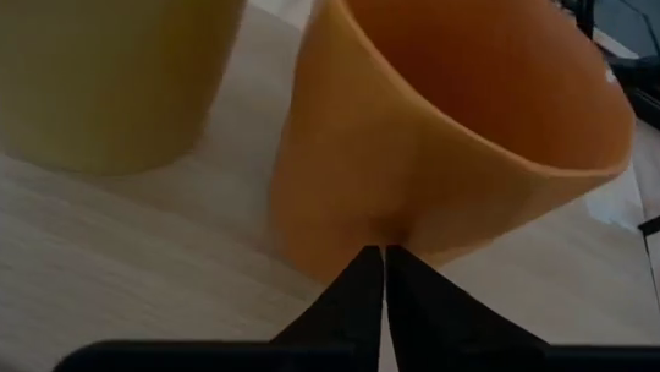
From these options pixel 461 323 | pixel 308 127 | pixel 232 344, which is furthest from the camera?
pixel 308 127

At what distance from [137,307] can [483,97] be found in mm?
138

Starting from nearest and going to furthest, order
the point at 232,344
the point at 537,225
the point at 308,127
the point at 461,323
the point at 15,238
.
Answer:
the point at 232,344 → the point at 461,323 → the point at 308,127 → the point at 15,238 → the point at 537,225

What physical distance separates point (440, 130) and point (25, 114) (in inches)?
4.73

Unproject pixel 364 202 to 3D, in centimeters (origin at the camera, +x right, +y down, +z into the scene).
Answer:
(0.9, 0.4, 10.0)

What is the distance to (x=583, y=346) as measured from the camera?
3.4cm

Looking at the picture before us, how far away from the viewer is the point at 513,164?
73 millimetres

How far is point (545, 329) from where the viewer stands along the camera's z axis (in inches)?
7.06

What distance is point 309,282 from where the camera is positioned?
150 millimetres

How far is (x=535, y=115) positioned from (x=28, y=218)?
169 millimetres

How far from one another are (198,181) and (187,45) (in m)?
0.059

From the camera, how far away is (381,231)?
107 millimetres

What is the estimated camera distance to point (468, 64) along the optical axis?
0.453 feet

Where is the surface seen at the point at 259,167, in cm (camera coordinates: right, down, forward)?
(-2.9, -0.8, 17.0)

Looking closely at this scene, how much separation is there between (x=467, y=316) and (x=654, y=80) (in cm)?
51.0

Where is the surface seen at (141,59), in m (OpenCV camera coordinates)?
(-0.049, -0.033, 0.107)

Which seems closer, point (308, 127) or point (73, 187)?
point (308, 127)

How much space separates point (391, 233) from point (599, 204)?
222mm

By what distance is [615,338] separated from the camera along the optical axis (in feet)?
0.632

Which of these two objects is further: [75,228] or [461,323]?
[75,228]

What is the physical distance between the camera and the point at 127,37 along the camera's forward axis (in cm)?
9.9

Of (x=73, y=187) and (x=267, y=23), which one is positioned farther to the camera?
(x=267, y=23)

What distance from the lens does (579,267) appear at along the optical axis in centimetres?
21.3
